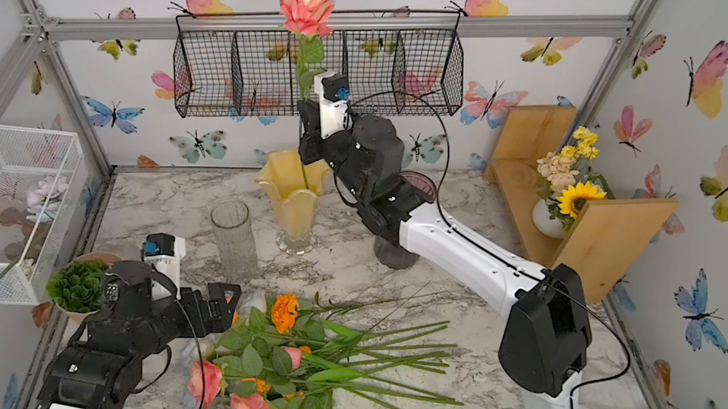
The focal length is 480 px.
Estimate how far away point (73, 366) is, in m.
0.495
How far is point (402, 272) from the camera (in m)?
1.037
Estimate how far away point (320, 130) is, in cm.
70.7
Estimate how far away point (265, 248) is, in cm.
107.9
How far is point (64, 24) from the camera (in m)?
0.952
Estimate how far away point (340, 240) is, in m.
1.095
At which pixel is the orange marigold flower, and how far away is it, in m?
(285, 308), 0.880 m
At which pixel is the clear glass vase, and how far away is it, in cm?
(230, 218), 95.5 cm
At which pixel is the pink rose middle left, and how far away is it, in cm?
(207, 377), 76.6 cm
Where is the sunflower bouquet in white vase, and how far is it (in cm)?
(565, 192), 83.8 cm
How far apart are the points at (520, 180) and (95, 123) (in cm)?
102.9
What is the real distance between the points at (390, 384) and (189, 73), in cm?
74.9
